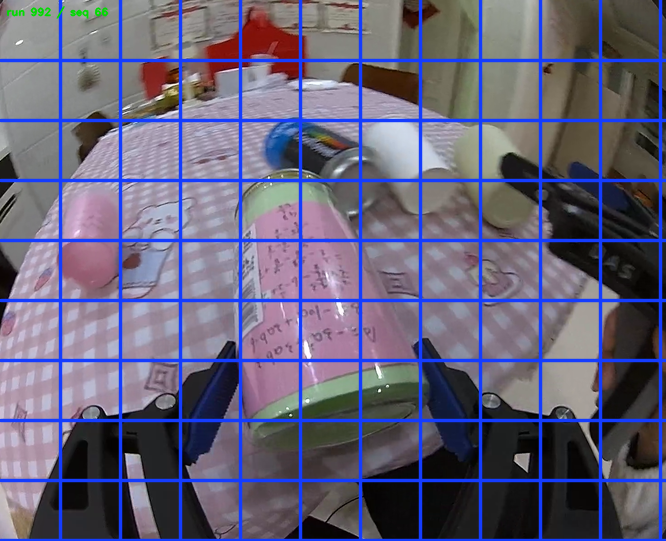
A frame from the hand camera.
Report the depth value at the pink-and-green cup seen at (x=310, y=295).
9.0cm
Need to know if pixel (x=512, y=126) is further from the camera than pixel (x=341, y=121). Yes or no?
yes
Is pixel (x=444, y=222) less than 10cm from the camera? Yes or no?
no
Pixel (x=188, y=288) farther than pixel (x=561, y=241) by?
9.8cm
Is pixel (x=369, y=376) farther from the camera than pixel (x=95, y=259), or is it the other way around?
pixel (x=95, y=259)
